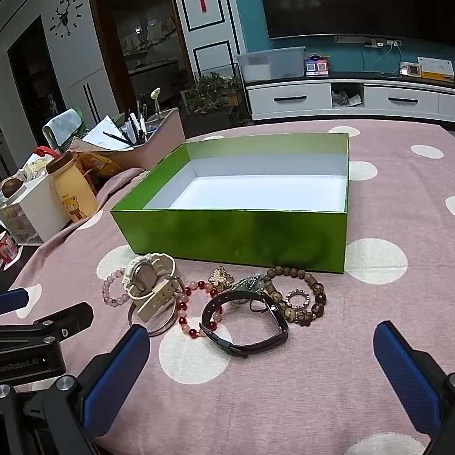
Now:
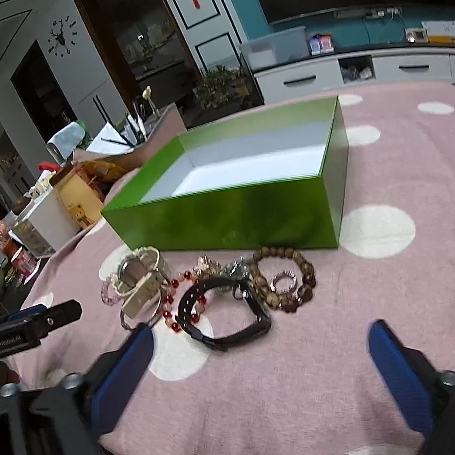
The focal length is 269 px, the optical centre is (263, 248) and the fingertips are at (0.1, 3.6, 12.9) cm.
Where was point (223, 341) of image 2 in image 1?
[247, 349]
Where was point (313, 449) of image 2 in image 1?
[332, 439]
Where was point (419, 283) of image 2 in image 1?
[411, 307]
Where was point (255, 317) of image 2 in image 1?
[280, 329]
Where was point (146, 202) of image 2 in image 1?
[160, 209]
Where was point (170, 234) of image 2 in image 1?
[177, 241]
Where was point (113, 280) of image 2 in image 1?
[124, 282]
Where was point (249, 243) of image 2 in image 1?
[260, 260]
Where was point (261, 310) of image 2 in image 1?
[285, 323]
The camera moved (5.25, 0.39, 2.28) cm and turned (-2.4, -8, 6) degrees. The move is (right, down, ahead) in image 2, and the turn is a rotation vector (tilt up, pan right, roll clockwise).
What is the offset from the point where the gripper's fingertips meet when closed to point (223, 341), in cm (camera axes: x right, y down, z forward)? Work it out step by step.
In image 1: (247, 349)
Lens distortion: small
Corrected for the turn = (247, 349) rotated by (2.4, 8, -6) degrees = (294, 336)
Parallax in x = 294 - 223 = 71 px
Pixels from centre = 294 - 263 = 31 px
Depth = (focal length · move right - pixels from centre · move ahead) / parallax = (269 · 5.25 - 31 · 2.28) / 71 = (1412.25 - 70.68) / 71 = 1341.57 / 71 = 18.9 cm
Right of the camera ≈ -2.9 cm
Down from the camera ≈ 6.9 cm
Offset = (right, down, depth) - fingertips = (-2.9, 6.9, 18.9) - (0.1, 3.6, 12.9) = (-3.0, 3.3, 6.0) cm
If I closed now, would that point be between the fingertips? no
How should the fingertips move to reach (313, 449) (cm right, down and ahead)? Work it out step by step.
In image 1: (332, 439)
Lens distortion: too large to triangulate
Depth by eye ≈ 12.2 cm
Right of the camera ≈ 2.9 cm
Down from the camera ≈ 11.7 cm
Offset = (right, down, depth) - fingertips = (2.9, 11.7, 12.2) - (0.1, 3.6, 12.9) = (2.8, 8.1, -0.7) cm
If I closed now, would that point be between the fingertips? no
